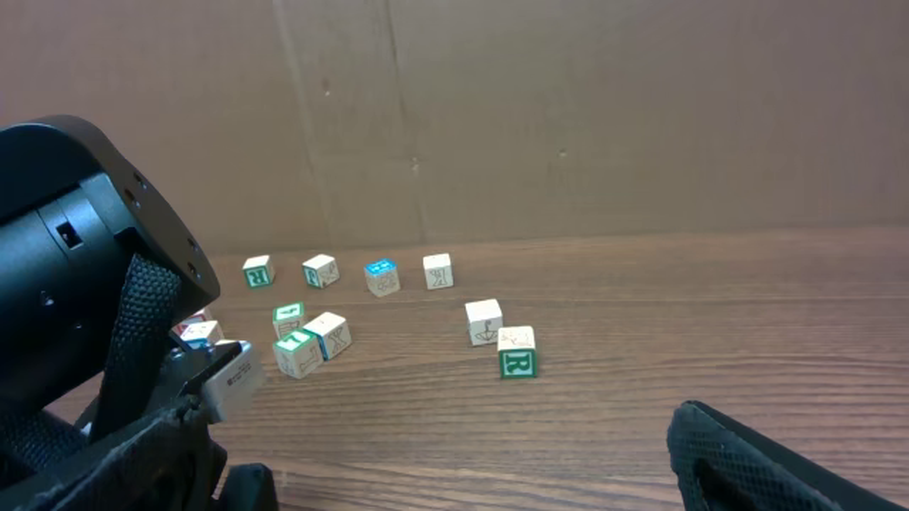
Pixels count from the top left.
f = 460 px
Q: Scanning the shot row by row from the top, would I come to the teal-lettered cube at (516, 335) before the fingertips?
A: yes
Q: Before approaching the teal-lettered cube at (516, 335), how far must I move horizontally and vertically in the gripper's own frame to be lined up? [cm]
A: right 5.3 centimeters; down 14.9 centimeters
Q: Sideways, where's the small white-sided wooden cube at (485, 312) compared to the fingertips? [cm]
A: right 3.0 centimeters
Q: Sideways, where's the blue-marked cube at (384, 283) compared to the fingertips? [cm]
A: left 7.9 centimeters
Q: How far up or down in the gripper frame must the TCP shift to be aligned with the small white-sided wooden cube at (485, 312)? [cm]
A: down 15.2 centimeters
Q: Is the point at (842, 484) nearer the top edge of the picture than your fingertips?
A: no
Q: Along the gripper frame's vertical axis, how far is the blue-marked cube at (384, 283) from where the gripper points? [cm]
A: down 18.2 centimeters
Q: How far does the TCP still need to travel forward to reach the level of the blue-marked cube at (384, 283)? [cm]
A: roughly 40.0 centimeters
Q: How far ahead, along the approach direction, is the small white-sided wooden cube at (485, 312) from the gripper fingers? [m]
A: roughly 0.287 meters
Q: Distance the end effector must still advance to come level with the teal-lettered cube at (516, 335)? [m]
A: roughly 0.247 meters
